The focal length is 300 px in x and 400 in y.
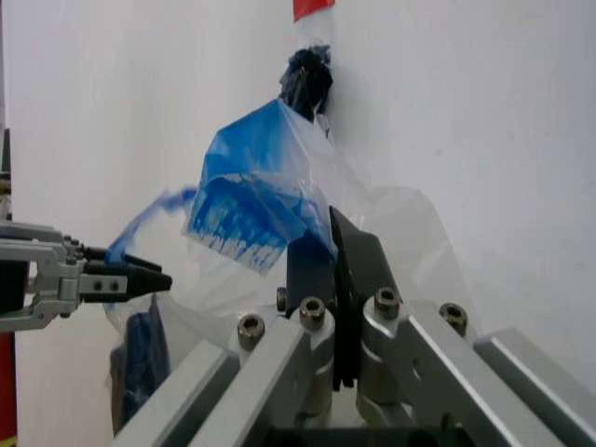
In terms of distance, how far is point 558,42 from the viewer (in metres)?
0.24

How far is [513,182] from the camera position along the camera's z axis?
251mm

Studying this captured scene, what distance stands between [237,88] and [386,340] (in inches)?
13.96

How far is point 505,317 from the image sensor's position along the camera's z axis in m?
0.25

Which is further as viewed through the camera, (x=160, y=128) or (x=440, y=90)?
(x=160, y=128)

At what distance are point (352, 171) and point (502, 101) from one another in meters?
0.14

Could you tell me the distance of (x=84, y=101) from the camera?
0.56 m

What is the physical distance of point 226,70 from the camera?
0.40m

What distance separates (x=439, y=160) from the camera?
0.28m

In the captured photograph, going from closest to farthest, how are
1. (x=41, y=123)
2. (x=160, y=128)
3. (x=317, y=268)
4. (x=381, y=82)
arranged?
(x=317, y=268) → (x=381, y=82) → (x=160, y=128) → (x=41, y=123)

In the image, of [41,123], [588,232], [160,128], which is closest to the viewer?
[588,232]

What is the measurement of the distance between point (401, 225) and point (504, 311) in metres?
0.10

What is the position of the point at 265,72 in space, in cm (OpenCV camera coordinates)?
(-3.6, -14.0, 36.6)

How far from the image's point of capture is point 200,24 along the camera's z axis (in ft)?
1.36

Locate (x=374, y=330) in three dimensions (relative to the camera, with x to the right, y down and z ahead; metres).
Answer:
(0.023, 0.022, 0.086)

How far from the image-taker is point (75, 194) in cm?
58.1

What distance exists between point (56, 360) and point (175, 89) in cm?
52.5

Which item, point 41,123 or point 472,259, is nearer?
point 472,259

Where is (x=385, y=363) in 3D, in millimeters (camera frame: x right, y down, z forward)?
(26, 30, 88)

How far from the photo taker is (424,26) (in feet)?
0.93

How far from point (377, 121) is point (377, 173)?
39 millimetres

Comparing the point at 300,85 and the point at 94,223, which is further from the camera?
the point at 94,223

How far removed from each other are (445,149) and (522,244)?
8.6 cm
